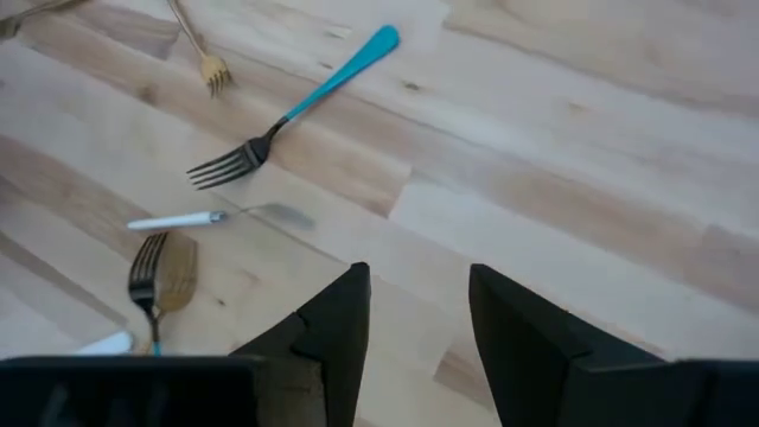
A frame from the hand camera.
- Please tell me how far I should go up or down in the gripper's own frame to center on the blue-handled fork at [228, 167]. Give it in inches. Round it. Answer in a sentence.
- The TCP, moving up or down in gripper coordinates to center on the blue-handled fork at [228, 167], needs to go 1 inch down.
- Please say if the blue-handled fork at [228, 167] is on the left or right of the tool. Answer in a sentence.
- With respect to the fingers, the blue-handled fork at [228, 167] is located on the left.
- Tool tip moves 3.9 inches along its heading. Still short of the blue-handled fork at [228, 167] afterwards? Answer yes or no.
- Yes
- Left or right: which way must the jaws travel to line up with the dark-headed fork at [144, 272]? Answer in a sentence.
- Aligning the TCP with the dark-headed fork at [144, 272] requires a shift to the left.
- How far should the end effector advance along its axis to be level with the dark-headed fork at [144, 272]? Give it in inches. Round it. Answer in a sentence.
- Projected onto the approach axis, the distance from the fingertips to the dark-headed fork at [144, 272] comes to 7 inches.
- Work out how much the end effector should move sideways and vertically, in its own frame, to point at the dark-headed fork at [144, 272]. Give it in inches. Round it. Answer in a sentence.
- The alignment correction needed for the dark-headed fork at [144, 272] in gripper coordinates is 8 inches to the left and 4 inches down.
